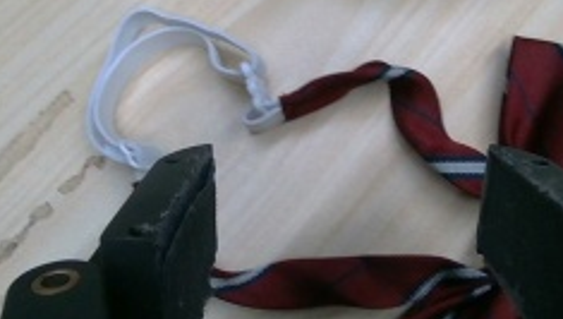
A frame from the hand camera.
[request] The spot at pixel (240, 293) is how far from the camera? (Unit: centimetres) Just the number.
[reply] 15.0
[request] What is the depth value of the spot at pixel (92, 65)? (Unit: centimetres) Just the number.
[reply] 18.3
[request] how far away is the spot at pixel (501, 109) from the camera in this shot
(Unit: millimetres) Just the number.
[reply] 158
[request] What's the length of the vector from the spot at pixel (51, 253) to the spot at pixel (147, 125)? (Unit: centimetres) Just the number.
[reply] 5.0
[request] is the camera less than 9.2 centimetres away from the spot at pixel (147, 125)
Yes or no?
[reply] no
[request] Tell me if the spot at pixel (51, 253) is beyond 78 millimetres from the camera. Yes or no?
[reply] yes
